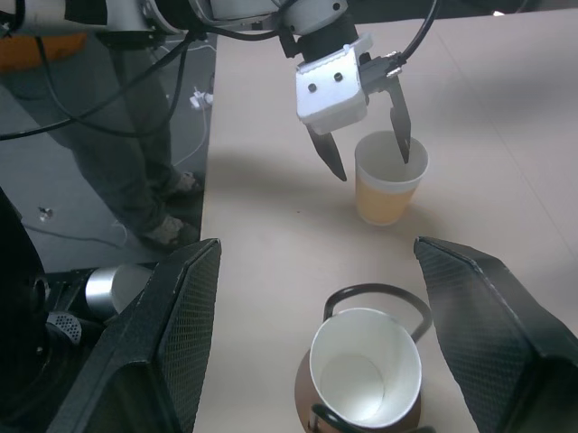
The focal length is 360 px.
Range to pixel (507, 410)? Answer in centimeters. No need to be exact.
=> around 6 cm
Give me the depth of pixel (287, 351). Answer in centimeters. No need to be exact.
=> around 32 cm
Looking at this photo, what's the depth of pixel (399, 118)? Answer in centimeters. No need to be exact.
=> around 31 cm
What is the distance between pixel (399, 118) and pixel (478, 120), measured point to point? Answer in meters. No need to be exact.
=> around 0.25 m
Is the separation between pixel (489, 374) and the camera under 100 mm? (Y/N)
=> Y
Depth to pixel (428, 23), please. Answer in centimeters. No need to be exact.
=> around 26 cm
